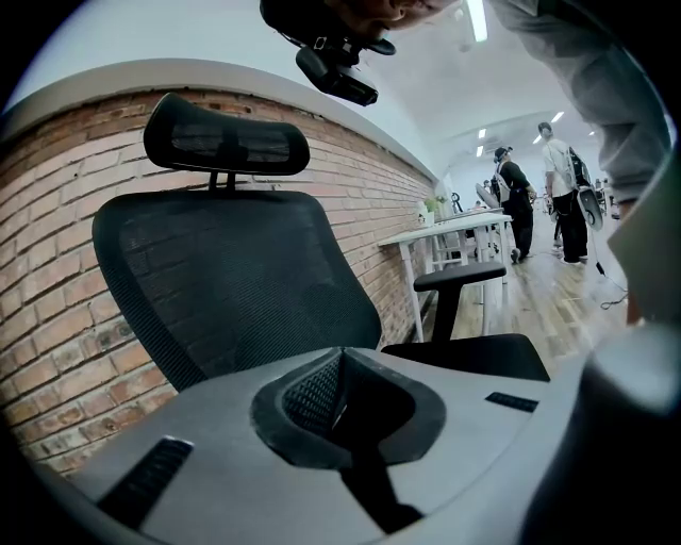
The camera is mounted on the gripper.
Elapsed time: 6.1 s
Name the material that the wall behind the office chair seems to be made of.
Brick
Does the surface at (399, 308) fall at a range of less than 20 inches from the camera? Yes or no?
no
How far back from the lens is the armrest at (458, 279) (inches)?
15
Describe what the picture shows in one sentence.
A fisheye view of a bright indoor room shows a black mesh office chair with a headrest beside a brick wall, with a white table and people standing in the background.
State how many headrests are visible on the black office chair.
There is one headrest on the chair.
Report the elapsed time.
The elapsed time is 6.1 s.
